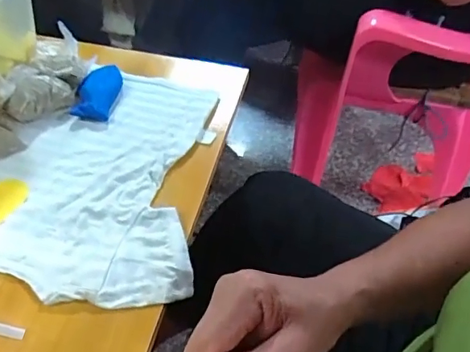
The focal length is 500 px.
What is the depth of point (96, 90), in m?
0.62
